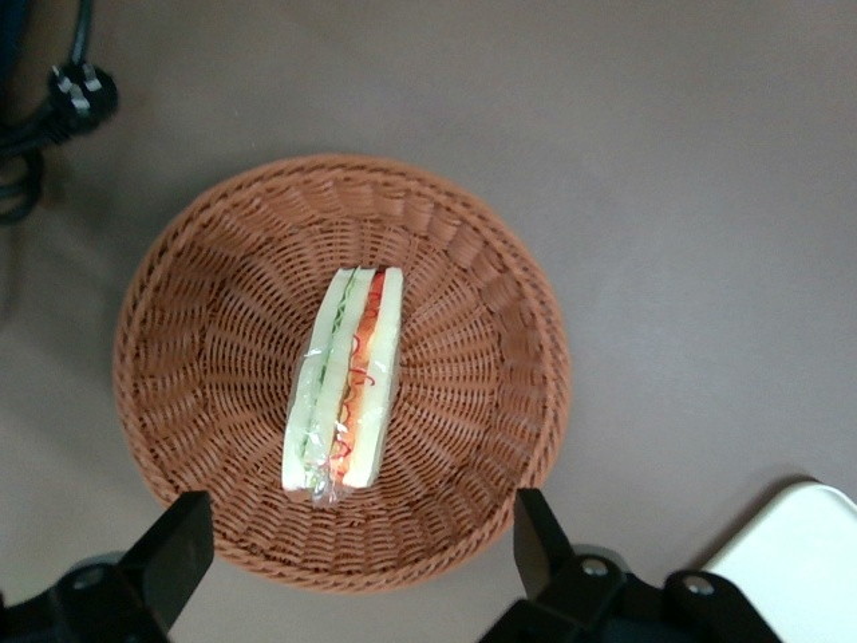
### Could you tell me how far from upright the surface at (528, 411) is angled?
about 30 degrees

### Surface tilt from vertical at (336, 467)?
about 75 degrees

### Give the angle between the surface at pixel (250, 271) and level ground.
about 2 degrees

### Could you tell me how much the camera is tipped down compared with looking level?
about 81 degrees

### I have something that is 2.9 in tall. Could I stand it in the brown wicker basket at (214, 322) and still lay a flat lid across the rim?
no

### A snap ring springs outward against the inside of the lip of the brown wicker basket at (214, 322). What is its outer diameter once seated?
about 10.7 in

